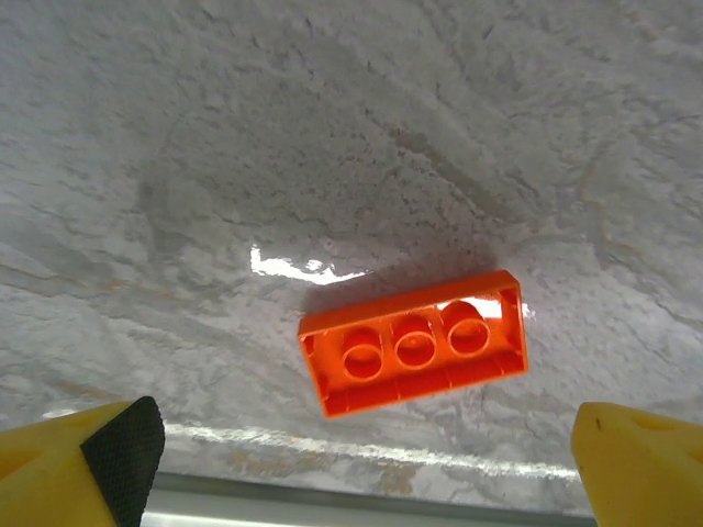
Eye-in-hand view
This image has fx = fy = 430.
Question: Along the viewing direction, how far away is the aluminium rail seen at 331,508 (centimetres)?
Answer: About 16.8 centimetres

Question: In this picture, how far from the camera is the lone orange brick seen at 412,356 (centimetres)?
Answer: About 13.1 centimetres

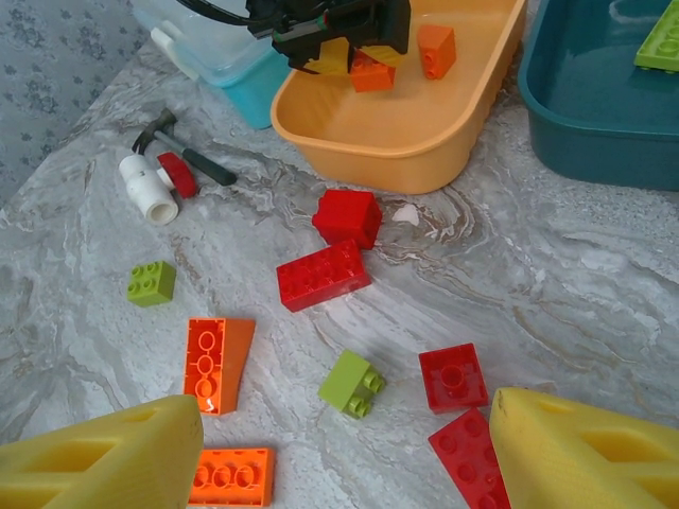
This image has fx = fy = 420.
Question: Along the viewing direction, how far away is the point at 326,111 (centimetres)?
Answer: About 38.5 centimetres

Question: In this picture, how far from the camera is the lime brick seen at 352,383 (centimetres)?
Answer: About 23.6 centimetres

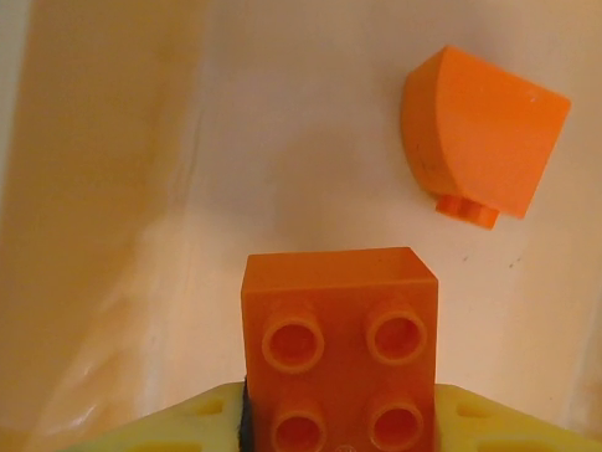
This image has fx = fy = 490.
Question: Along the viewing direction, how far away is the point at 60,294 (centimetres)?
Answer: About 9.7 centimetres

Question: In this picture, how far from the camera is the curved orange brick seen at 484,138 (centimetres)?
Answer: About 10.6 centimetres

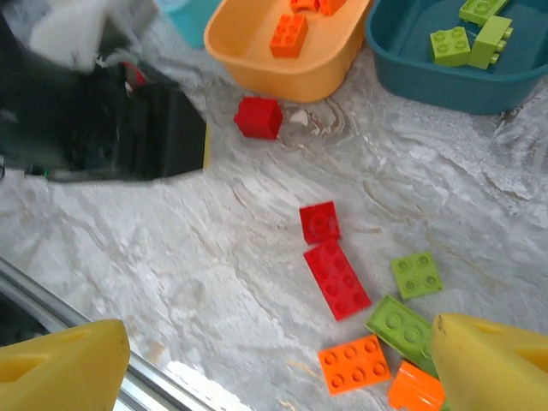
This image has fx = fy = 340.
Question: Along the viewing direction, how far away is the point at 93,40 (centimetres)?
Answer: About 20.1 centimetres

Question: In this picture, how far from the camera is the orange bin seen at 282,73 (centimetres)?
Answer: About 31.3 centimetres

